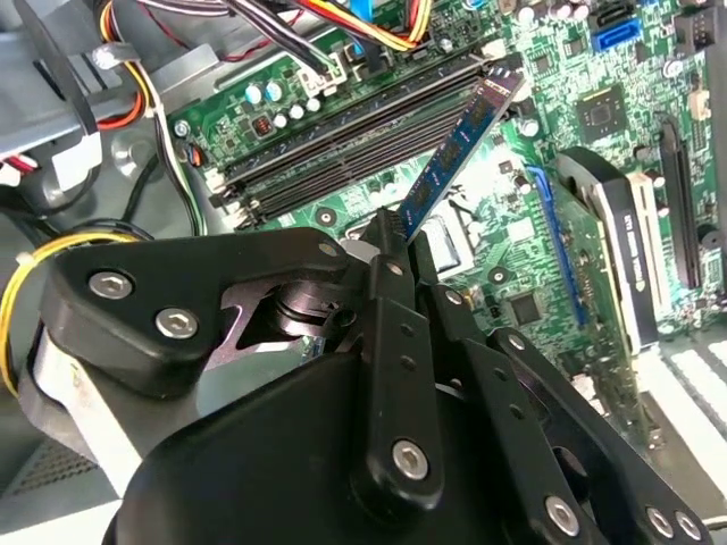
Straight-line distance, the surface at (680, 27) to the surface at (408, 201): 0.14 m.
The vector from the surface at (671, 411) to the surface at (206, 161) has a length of 0.29 m.
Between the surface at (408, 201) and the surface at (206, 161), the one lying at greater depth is the surface at (206, 161).
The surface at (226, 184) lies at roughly 0.22 m from the camera.
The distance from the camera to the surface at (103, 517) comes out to 0.15 m.
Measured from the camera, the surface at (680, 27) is 0.19 m away.
